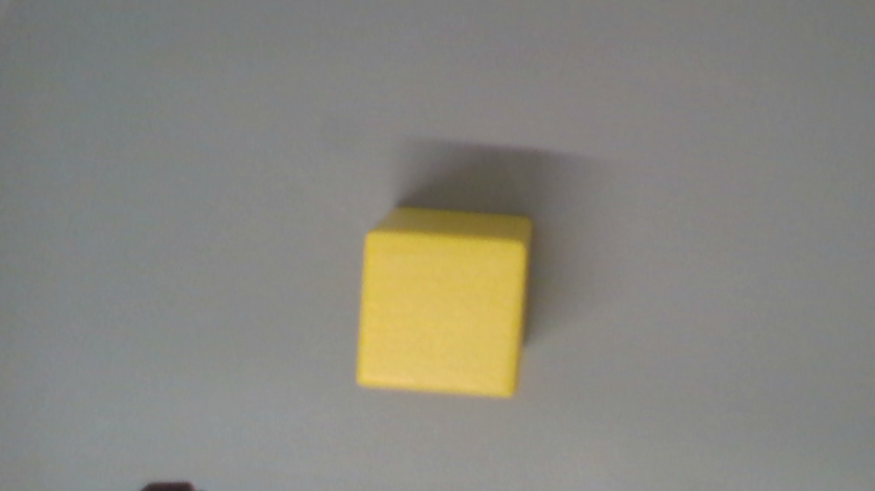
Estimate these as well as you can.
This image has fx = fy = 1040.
how wide would u say the yellow cube at 446,273 is
Measure in inches.
1.7 inches
